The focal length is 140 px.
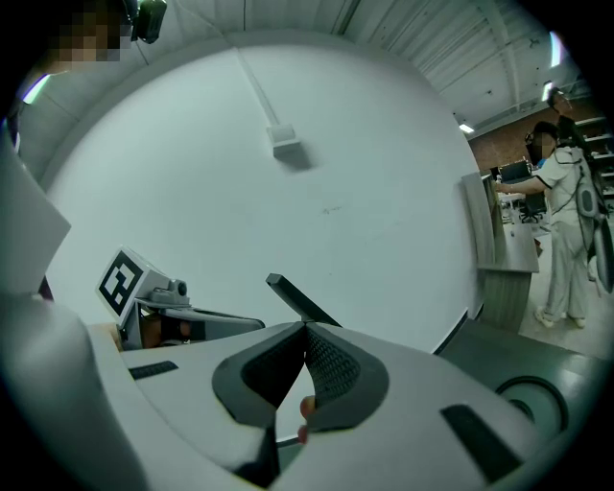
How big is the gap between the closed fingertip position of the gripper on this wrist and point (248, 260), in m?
0.33

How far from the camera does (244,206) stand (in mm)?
387

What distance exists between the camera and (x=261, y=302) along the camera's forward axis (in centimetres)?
39.8

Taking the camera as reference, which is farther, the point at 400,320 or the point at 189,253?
the point at 400,320

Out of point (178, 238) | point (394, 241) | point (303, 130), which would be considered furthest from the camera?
point (394, 241)

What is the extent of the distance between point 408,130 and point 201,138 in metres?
0.91

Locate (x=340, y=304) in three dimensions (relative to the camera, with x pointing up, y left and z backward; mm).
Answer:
(-194, -108, -459)

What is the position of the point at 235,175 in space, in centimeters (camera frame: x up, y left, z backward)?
(21.3, 21.4, -37.9)

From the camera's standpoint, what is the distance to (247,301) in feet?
1.27

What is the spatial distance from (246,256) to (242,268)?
3.7cm

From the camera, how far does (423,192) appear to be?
545 mm

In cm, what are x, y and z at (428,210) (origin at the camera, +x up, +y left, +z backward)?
(16.9, -56.4, -55.2)

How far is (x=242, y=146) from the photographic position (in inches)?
14.93

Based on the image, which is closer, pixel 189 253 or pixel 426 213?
pixel 189 253

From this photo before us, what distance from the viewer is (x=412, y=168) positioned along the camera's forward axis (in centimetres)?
52.9

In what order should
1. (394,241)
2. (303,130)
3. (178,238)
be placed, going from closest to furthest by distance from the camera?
(178,238), (303,130), (394,241)

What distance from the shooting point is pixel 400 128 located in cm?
52.1

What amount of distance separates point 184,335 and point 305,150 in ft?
1.74

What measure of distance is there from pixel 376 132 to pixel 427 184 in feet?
1.14

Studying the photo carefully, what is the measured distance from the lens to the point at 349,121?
459mm

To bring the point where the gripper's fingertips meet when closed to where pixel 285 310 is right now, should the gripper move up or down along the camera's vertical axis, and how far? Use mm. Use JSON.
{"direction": "down", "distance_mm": 140}

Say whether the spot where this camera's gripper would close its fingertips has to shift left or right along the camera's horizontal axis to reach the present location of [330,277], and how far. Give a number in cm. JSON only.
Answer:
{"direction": "right", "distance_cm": 7.9}

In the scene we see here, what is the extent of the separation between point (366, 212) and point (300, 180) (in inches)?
9.76

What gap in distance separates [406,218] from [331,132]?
440mm

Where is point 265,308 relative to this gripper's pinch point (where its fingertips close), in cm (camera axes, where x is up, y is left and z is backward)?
(-13.0, 11.8, -29.4)

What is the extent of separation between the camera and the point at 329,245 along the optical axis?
1.466ft

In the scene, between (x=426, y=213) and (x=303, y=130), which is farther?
(x=426, y=213)
